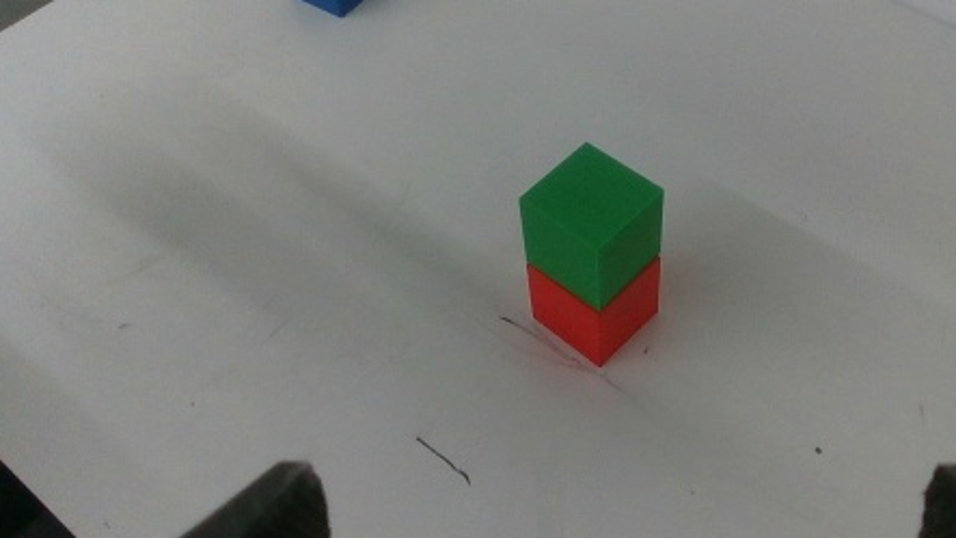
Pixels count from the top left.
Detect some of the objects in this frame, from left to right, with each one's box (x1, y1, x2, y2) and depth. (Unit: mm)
1. green cube: [520, 145, 665, 311]; 444 mm
2. red cube: [527, 257, 660, 365]; 503 mm

